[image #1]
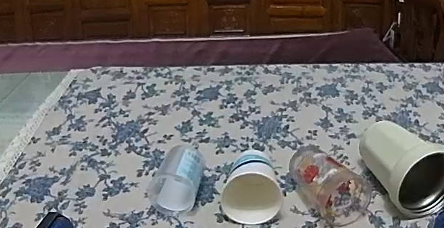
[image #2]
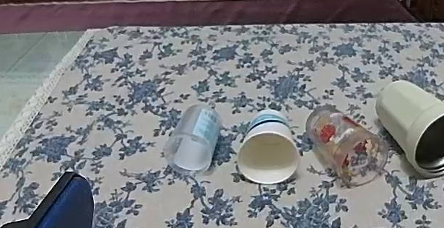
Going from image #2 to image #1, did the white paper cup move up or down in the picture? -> down
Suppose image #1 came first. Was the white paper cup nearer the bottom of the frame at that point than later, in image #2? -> yes
